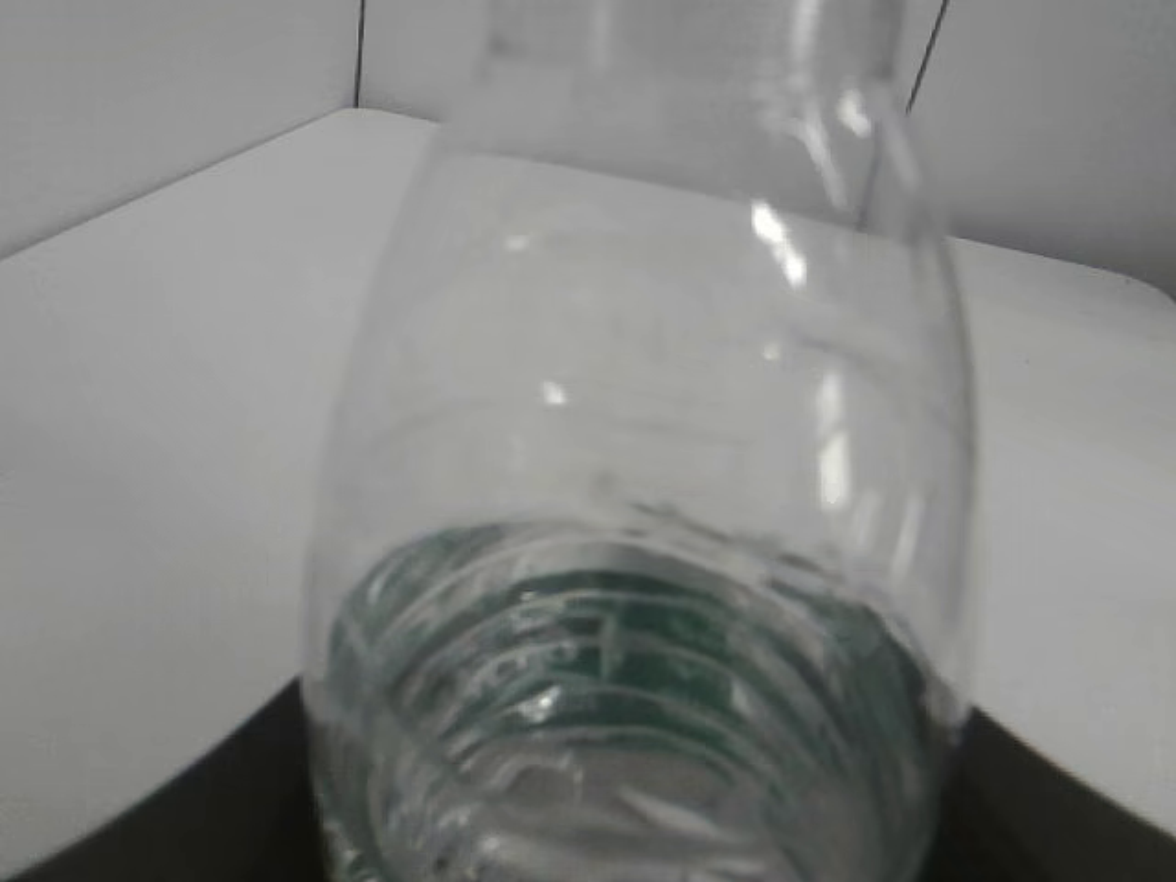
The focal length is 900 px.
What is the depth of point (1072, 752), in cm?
23.2
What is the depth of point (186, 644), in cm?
21.0
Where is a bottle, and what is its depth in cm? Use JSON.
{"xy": [581, 460], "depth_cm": 30.4}
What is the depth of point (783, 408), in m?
0.364
